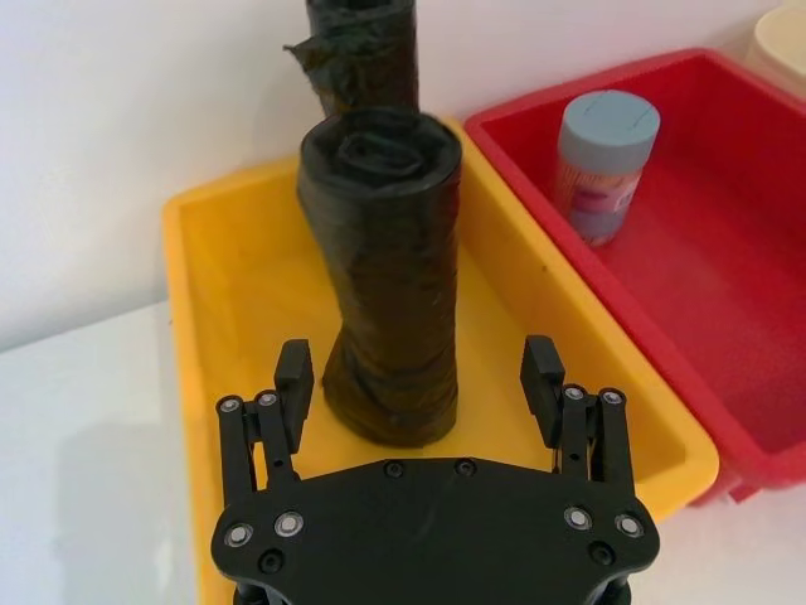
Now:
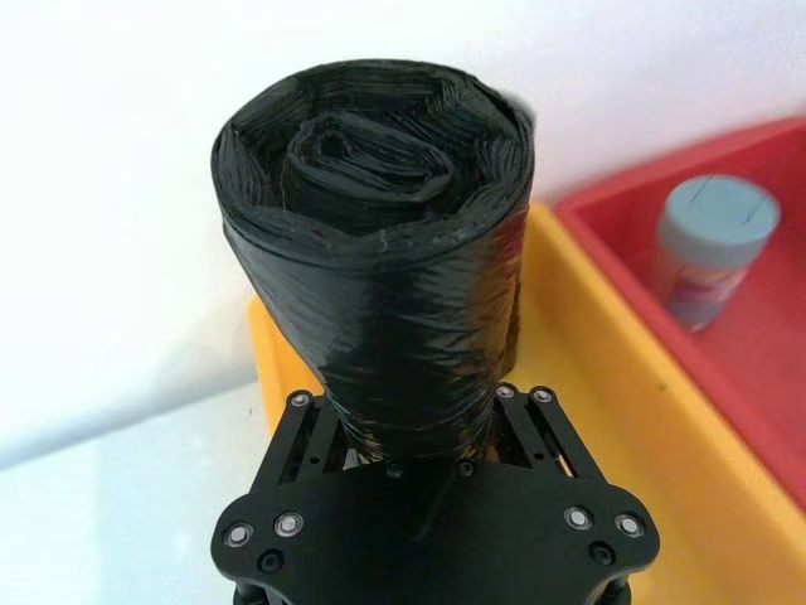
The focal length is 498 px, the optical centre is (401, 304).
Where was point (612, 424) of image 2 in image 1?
[514, 325]
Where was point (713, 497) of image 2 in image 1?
[588, 367]
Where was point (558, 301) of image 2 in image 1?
[467, 213]
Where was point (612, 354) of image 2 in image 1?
[509, 252]
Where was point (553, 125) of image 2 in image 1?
[458, 37]
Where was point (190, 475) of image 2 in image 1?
[105, 383]
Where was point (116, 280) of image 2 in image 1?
[14, 167]
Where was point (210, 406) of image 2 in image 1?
[129, 321]
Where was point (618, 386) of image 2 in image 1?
[516, 284]
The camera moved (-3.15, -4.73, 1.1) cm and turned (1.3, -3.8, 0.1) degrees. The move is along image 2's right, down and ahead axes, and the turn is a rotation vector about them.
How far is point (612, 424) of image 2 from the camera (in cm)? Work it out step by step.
In image 1: (514, 325)
Lens distortion: small
Without the rotation = (514, 325) rotated by (-1.3, 3.8, -0.1) degrees = (550, 337)
Parallax in y = 337 − 424 = -87 px
Pixels from centre = 337 − 304 = 33 px
Depth = (focal length × move down − pixels from centre × move ahead) ÷ parallax = (498 × (-4.73) − 33 × 1.1) ÷ (-87) = (-2355.54 − 36.3) ÷ (-87) = -2391.84 ÷ (-87) = 27.5 cm
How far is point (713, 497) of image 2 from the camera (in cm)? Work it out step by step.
In image 1: (588, 367)
Lens distortion: small
Without the rotation = (588, 367) rotated by (-1.3, 3.8, -0.1) degrees = (628, 380)
Parallax in y = 380 − 497 = -117 px
Pixels from centre = 380 − 304 = 76 px
Depth = (focal length × move down − pixels from centre × move ahead) ÷ parallax = (498 × (-4.73) − 76 × 1.1) ÷ (-117) = (-2355.54 − 83.6) ÷ (-117) = -2439.14 ÷ (-117) = 20.8 cm
